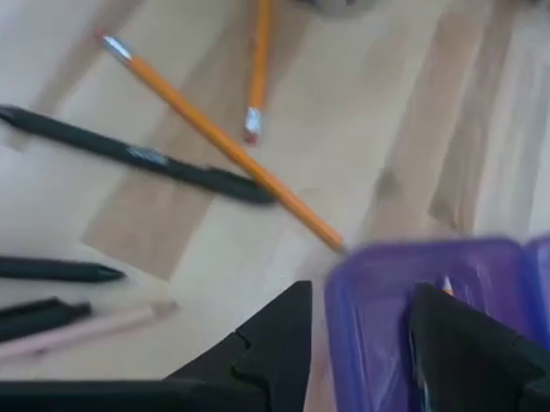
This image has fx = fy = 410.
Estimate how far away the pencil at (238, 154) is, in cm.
23.3
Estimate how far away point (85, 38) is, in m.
0.222
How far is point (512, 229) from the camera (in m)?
0.317
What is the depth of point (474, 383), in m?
0.071
